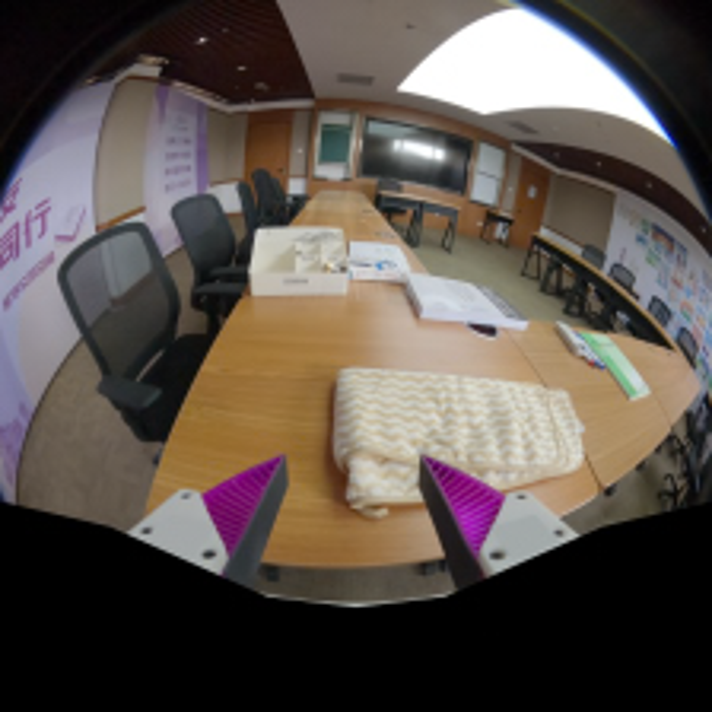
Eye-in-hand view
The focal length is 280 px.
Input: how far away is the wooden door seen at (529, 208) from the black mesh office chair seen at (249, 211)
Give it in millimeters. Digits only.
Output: 6709
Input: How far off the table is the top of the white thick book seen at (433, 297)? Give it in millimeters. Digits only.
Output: 27
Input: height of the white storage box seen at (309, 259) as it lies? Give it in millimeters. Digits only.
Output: 104
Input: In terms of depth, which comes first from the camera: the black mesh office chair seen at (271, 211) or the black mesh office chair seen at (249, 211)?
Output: black mesh office chair seen at (249, 211)
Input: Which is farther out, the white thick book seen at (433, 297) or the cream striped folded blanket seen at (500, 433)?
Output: white thick book
